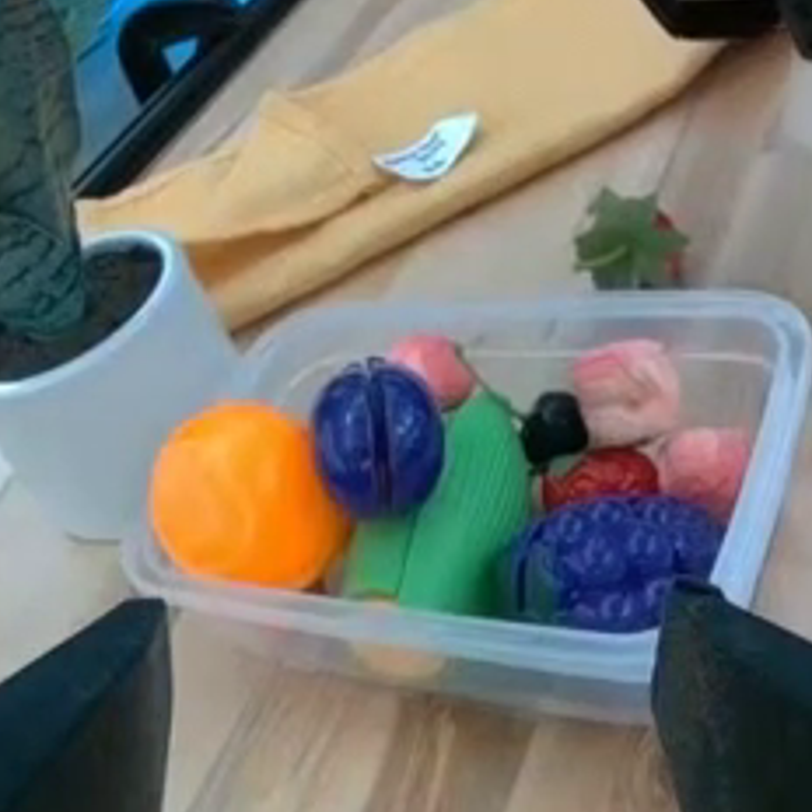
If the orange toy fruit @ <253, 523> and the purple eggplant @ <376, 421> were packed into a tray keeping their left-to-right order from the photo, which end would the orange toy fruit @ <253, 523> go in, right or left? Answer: left
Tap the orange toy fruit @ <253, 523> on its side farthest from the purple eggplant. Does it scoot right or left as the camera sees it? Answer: right
